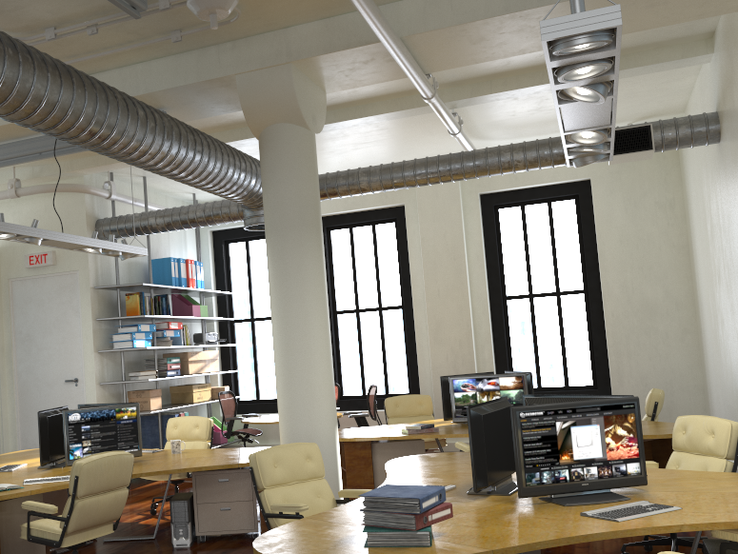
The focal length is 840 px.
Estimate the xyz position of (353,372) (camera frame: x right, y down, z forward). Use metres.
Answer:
(-0.39, 2.30, 20.56)

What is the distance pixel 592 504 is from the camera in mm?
4908

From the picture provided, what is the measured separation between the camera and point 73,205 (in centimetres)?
1138

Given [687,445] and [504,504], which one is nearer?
[504,504]

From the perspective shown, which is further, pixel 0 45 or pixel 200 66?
pixel 200 66

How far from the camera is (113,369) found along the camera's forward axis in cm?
1163

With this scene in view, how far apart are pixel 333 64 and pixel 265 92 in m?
0.64

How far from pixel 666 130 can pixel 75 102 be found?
6.09 m

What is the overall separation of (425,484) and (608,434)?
128 cm

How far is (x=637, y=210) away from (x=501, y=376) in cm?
477

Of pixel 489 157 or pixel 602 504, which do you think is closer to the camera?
pixel 602 504

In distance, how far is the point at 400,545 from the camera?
402 cm

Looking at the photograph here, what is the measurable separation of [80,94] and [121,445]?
351 centimetres

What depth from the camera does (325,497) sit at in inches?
239

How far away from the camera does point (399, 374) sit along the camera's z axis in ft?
67.6

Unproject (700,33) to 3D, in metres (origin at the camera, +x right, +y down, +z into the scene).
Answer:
(3.07, -2.30, 8.86)

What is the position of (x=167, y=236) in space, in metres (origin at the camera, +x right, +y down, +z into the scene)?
(-3.32, -0.68, 13.68)

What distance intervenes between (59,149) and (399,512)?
597 centimetres

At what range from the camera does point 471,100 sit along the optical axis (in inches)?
381

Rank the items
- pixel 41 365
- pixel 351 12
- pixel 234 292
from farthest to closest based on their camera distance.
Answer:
1. pixel 234 292
2. pixel 41 365
3. pixel 351 12

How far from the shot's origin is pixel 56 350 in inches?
447

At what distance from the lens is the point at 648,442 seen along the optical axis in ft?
28.4

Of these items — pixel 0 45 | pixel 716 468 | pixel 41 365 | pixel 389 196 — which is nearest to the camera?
pixel 0 45
